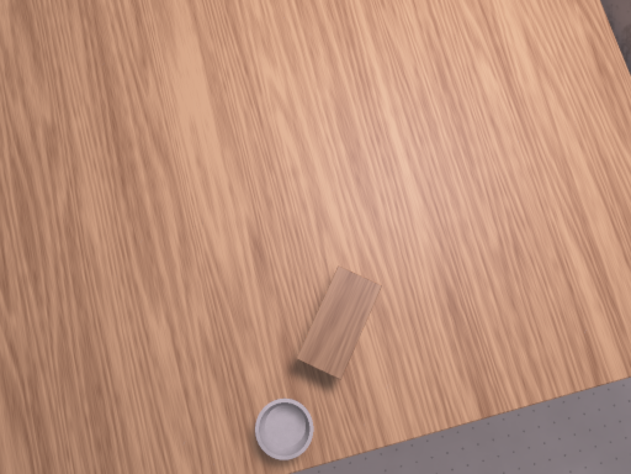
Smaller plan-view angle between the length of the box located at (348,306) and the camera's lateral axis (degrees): 65
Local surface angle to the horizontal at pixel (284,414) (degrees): 0
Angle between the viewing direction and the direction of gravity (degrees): 10
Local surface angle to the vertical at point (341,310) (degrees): 90
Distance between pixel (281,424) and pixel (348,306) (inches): 7
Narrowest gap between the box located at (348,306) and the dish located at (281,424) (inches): 2
